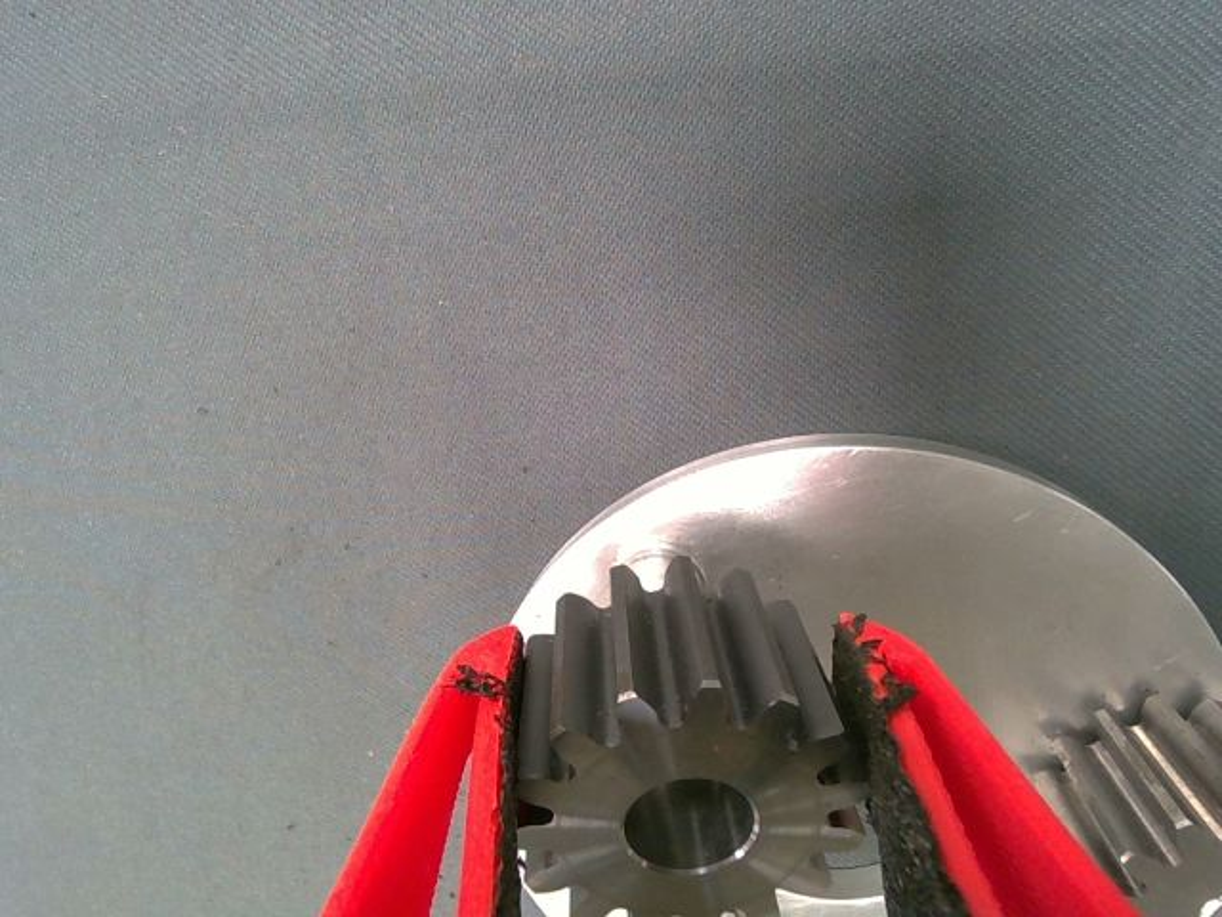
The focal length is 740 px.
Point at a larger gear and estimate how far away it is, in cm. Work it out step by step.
Location: (680, 740)
Edges: (518, 748), (840, 730)
Size in the image = √((840 - 518)² + (748 - 730)²) = 323 px
True size ≈ 3.5 cm
Distance = focal length × true size / size in the image = 740 × 3.5 / 323 = 8.0 cm
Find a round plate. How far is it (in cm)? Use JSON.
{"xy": [1045, 612], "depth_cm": 12.6}
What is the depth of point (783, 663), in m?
0.082
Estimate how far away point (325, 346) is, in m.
0.125
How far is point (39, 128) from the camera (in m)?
0.119
